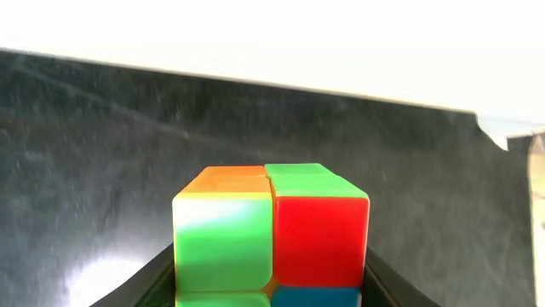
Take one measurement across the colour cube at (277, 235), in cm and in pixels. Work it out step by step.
True size ≈ 5.1 cm
Edges: (174, 235), (366, 235)
Size in pixels = 366 - 174 = 192 px
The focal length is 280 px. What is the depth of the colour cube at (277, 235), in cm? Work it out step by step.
Depth = focal length · true size / size in pixels = 280 · 5.1 / 192 = 7.4 cm
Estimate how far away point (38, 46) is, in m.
0.159
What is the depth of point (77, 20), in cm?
16.1
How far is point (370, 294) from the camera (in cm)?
7.1
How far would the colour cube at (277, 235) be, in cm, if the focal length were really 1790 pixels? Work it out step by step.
Depth = focal length · true size / size in pixels = 1790 · 5.1 / 192 = 47.5 cm
